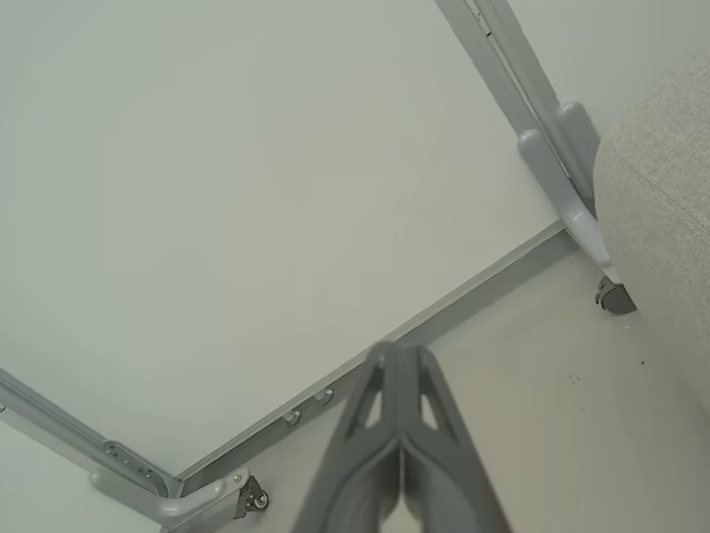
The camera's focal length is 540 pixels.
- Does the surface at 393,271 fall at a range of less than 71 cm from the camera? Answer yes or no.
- No
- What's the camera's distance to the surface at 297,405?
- Approximately 112.5 cm
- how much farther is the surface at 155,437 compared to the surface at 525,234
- Approximately 17.7 cm
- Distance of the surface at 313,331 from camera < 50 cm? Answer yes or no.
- No
